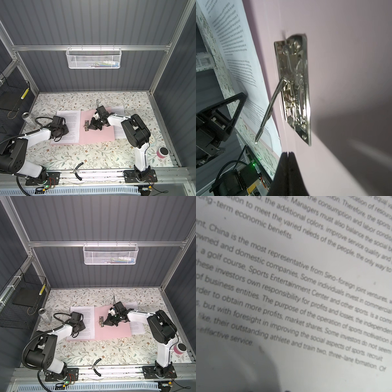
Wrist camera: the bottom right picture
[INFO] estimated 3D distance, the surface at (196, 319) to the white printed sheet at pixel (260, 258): 3.9 centimetres
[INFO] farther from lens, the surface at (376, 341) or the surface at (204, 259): the surface at (376, 341)
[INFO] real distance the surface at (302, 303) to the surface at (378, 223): 6.3 centimetres
